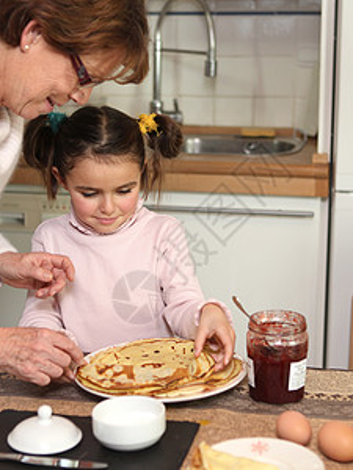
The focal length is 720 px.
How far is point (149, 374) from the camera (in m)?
1.16
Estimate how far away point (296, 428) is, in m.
0.97
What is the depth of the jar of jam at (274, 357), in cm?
109.0
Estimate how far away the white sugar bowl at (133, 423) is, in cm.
95.1
